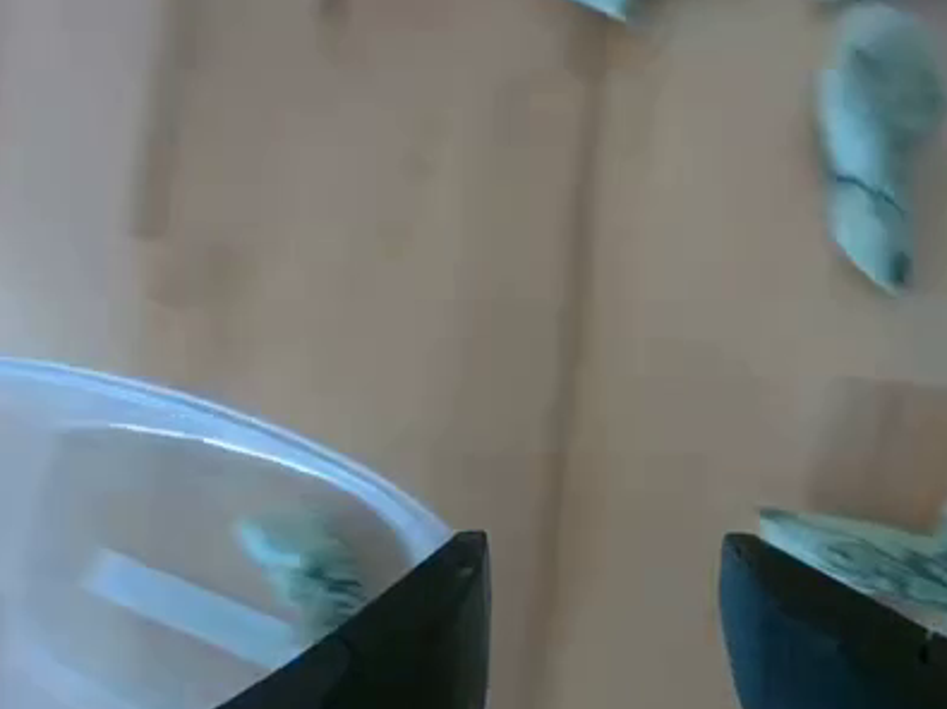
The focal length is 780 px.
[request] how should u move the fingers to reach the round bin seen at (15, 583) (side, height, depth)
Roughly is fine. Write numbers in words.
[reply] left: fourteen centimetres, down: five centimetres and forward: seven centimetres
